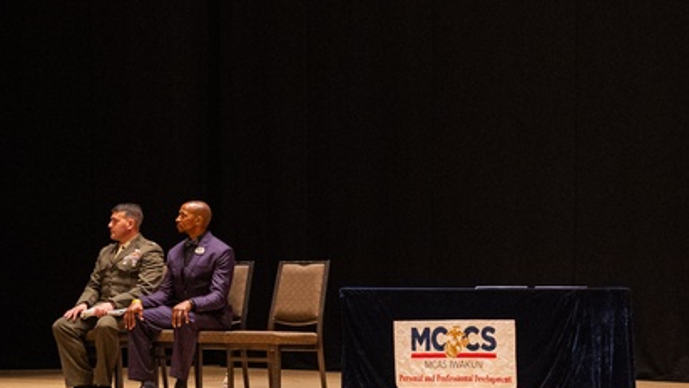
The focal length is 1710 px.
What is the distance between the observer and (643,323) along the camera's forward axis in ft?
35.4

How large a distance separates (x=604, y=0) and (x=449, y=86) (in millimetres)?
1229

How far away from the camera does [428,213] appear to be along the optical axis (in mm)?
11597

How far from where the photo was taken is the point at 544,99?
11.2 metres

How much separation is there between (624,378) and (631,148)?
118 inches

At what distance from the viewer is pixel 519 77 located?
11260 millimetres

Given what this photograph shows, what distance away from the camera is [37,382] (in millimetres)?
10926

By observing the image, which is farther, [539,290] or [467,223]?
[467,223]

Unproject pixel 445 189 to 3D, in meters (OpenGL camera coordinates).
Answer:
(0.68, 0.03, -11.52)

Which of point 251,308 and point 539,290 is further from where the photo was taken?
point 251,308

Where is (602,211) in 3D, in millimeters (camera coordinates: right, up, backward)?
(1644, -112, -10930)

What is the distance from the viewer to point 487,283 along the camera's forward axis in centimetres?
1138

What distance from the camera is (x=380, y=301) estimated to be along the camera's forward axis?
28.4 feet

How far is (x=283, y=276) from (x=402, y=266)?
2.20 meters

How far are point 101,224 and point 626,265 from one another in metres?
3.88

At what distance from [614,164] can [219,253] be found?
3.07m

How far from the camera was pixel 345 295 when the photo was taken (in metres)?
8.74

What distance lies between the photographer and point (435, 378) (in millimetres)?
8468

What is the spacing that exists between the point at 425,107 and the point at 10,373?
136 inches

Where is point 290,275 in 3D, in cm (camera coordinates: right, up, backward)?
(-30, -45, -957)
